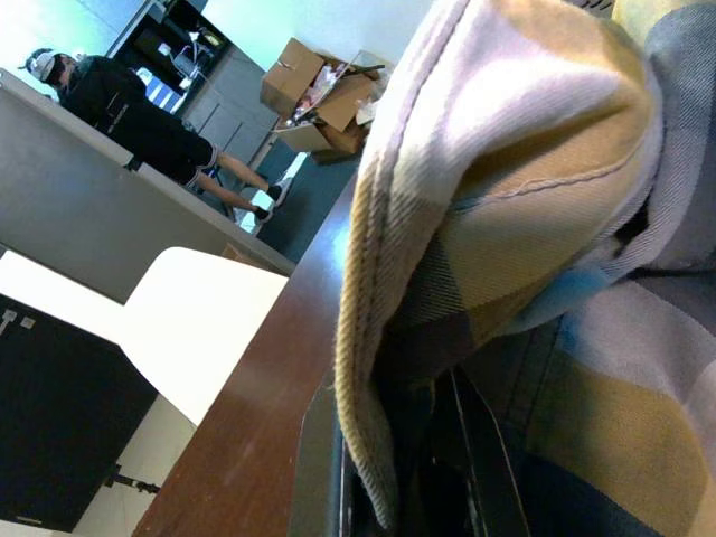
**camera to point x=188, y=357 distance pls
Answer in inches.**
Around 42.1 in.

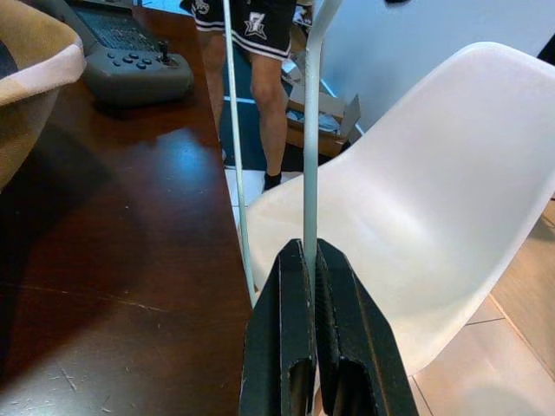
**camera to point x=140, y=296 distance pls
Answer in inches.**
Around 7.5 in.

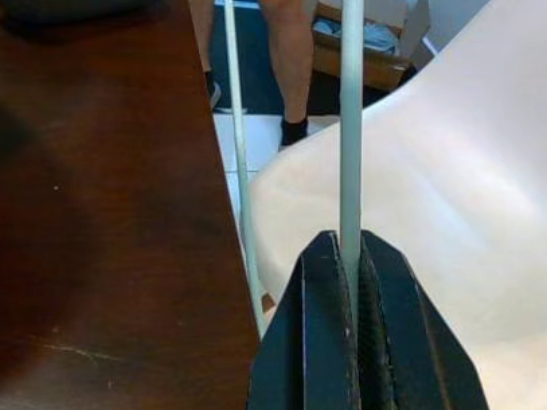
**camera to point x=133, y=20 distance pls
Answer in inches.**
Around 13.0 in.

